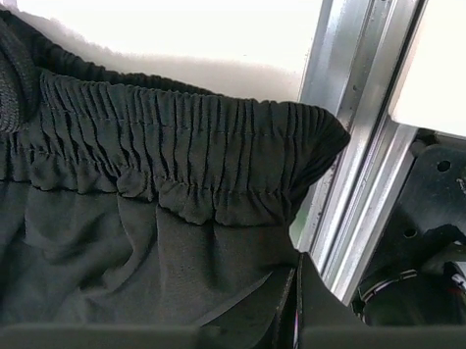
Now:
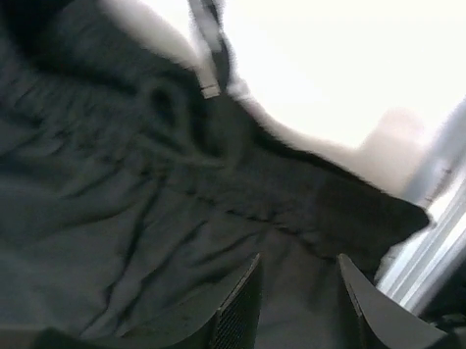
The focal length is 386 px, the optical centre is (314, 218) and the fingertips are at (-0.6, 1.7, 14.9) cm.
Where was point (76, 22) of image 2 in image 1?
out of view
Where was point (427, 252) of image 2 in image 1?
[357, 198]
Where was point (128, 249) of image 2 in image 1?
out of view
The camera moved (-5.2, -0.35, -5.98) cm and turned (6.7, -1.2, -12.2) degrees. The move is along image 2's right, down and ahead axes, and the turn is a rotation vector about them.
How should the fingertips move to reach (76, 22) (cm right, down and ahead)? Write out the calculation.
In image 1: out of view, so can't triangulate
Depth by eye ~ 18.7 cm
Right of the camera ~ -11.7 cm
Down from the camera ~ -9.7 cm
From the fingertips = (right, down, depth) - fingertips = (-11.7, -9.7, 18.7) - (-0.6, 1.7, 14.9) = (-11.1, -11.4, 3.8) cm
Between the fingers? no
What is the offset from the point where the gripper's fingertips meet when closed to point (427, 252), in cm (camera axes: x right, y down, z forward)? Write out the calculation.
In image 1: (357, 198)
Lens distortion: small
Corrected for the turn = (357, 198) rotated by (-6.7, 1.2, 12.2) degrees = (364, 253)
Disparity in x = 364 - 427 = -63 px
Pixels from centre = 364 - 314 = 50 px
Depth = (focal length * move right - pixels from centre * move ahead) / disparity = (386 * (-5.2) - 50 * (-5.98)) / (-63) = (-2007.2 - (-299)) / (-63) = -1708.2 / (-63) = 27.1 cm
Right of the camera = (x - centre x) * depth / focal length = (427 - 314) * 27.1 / 386 = 7.9 cm
Down from the camera = (y - centre y) * depth / focal length = (252 - 218) * 27.1 / 386 = 2.4 cm
From the fingertips = (right, down, depth) - fingertips = (7.9, 2.4, 27.1) - (-0.6, 1.7, 14.9) = (8.5, 0.7, 12.2) cm
Between the fingers? no
